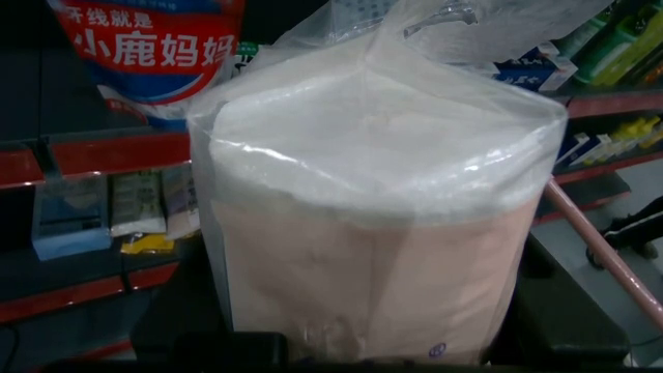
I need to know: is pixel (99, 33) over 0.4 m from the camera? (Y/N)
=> N.
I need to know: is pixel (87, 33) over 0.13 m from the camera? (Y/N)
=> Y.
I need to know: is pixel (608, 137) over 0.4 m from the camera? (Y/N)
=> Y.
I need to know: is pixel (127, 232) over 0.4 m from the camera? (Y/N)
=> Y.
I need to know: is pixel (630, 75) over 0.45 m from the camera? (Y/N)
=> Y.
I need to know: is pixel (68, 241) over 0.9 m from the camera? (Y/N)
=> N.
